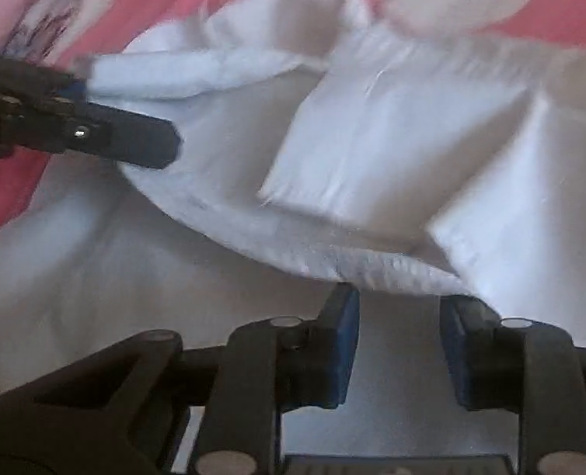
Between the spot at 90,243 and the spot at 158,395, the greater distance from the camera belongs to the spot at 90,243.
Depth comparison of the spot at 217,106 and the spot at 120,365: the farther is the spot at 217,106.
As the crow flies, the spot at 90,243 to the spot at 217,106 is 9.3cm.
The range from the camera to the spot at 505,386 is 8.5cm.
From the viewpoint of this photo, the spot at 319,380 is 10.1cm away.
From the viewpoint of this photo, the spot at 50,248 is 26.6cm away.
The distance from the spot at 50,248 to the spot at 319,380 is 20.6cm.
